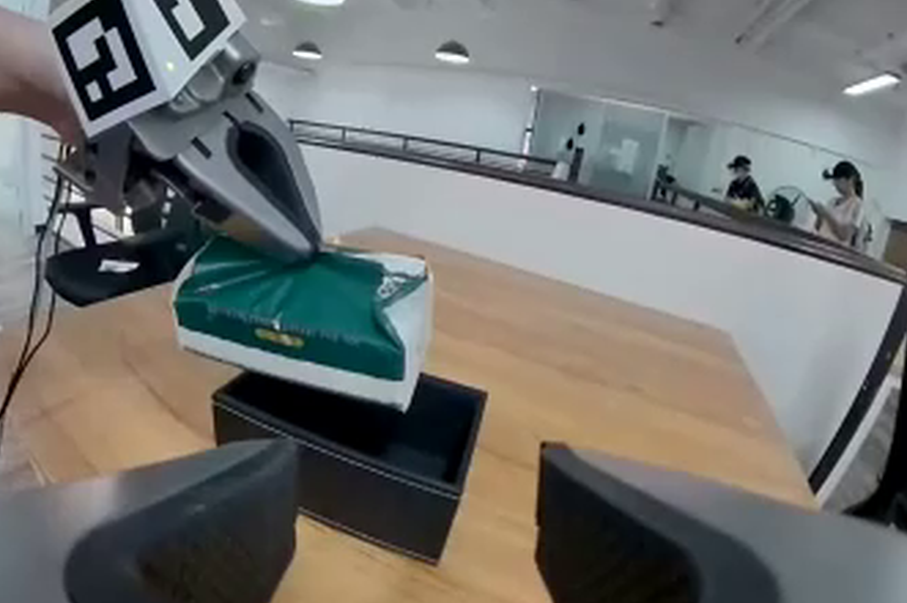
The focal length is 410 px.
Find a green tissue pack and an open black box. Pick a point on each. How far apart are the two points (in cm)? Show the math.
Green tissue pack: at (291, 311), depth ≈ 22.7 cm
Open black box: at (346, 459), depth ≈ 27.5 cm
Difference across the image ≈ 11.8 cm
Depth difference = 27.5 - 22.7 = 4.8 cm
Distance = √(difference across the image² + depth difference²) = √(11.8² + 4.8²) = 12.7 cm
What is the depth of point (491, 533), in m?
0.321
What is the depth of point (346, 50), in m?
6.844
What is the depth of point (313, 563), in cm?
26.6
